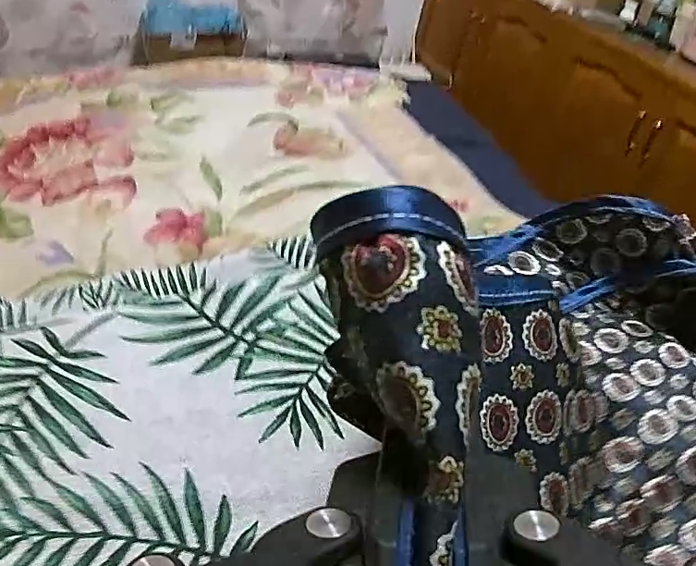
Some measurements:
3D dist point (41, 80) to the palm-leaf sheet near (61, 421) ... 1071mm
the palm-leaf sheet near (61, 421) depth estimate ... 209mm
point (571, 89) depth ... 1410mm
